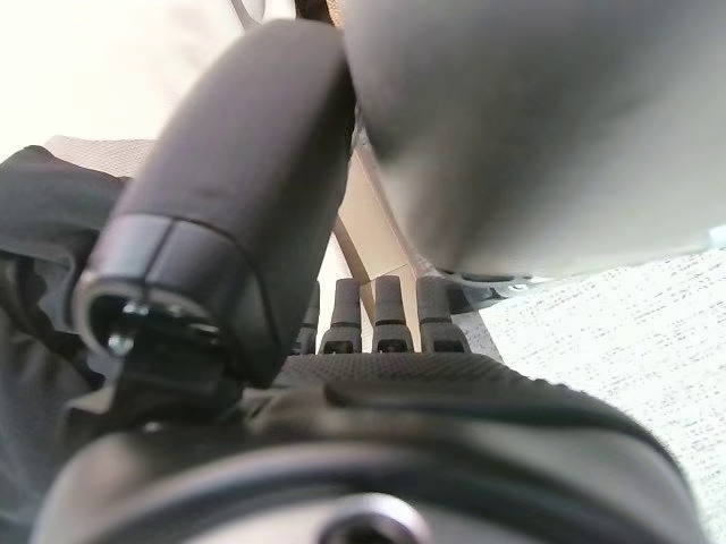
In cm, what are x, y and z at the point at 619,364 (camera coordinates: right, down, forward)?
(43.2, 14.3, 51.9)

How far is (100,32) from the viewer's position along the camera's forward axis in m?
0.451

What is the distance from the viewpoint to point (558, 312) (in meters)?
0.552

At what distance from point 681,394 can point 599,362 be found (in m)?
0.109

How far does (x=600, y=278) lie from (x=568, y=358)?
0.135 m

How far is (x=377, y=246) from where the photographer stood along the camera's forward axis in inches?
17.58

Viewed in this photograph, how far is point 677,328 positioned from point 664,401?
0.361 feet

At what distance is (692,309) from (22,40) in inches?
39.44

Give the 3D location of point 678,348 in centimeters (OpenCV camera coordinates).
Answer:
(50.0, 11.4, 49.3)

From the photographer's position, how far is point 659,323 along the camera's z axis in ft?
1.647

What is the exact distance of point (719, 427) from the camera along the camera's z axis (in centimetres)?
47.0

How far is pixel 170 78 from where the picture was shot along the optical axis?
0.456m

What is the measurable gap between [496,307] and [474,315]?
0.037 metres

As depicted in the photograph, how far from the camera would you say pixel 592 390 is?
531mm

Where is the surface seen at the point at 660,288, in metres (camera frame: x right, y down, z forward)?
(0.481, 0.027, 0.503)

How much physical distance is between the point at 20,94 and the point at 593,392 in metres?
0.918

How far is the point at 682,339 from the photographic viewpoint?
491mm

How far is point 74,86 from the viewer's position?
0.438m
